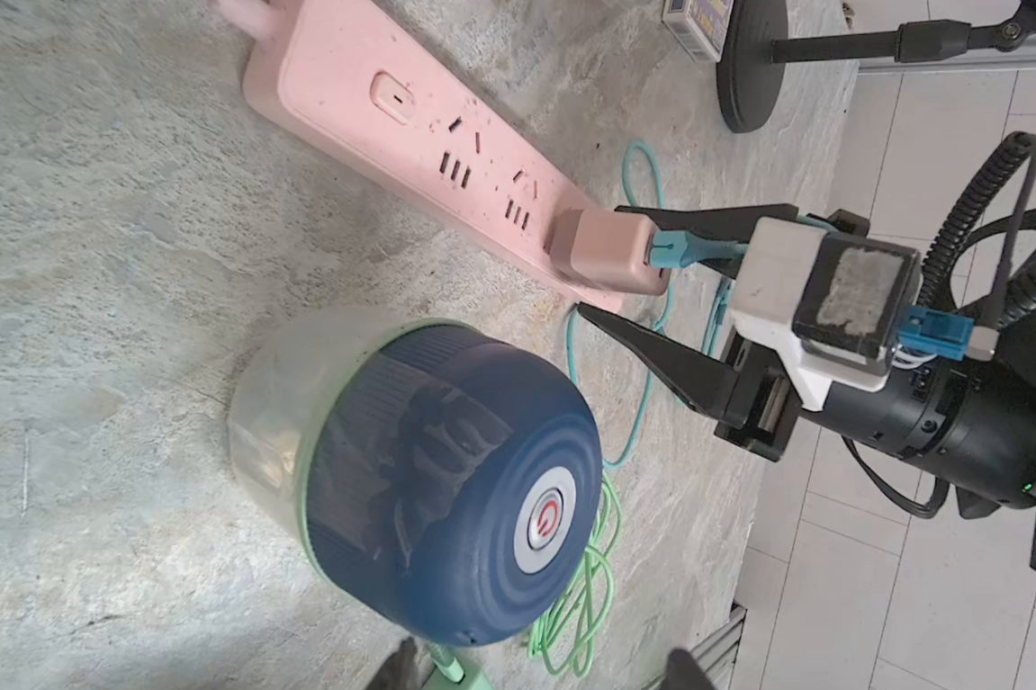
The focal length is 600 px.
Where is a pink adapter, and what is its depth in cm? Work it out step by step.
Pixel: (609, 252)
Endpoints: (549, 241), (649, 257)
Size in the image = sqrt((649 - 549)^2 + (257 - 241)^2) = 101 px
True size ≈ 4.8 cm
Distance = focal length * true size / size in the image = 600 * 4.8 / 101 = 28.5 cm
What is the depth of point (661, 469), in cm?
51.4
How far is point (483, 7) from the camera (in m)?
0.263
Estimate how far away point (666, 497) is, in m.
0.539
